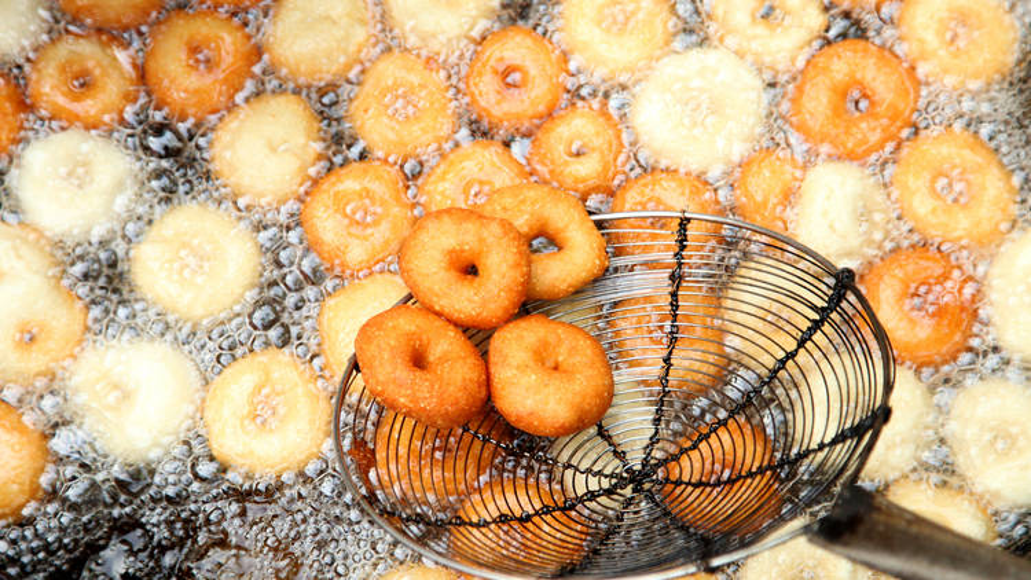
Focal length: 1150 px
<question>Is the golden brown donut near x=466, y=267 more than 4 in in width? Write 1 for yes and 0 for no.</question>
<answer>0</answer>
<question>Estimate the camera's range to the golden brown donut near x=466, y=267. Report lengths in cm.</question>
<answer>~50.7 cm</answer>
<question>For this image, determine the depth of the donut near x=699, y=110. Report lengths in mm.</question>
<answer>~551 mm</answer>
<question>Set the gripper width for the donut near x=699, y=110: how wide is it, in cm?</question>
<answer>~6.5 cm</answer>
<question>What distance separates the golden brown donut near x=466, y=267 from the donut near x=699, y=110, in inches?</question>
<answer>~5.5 in</answer>
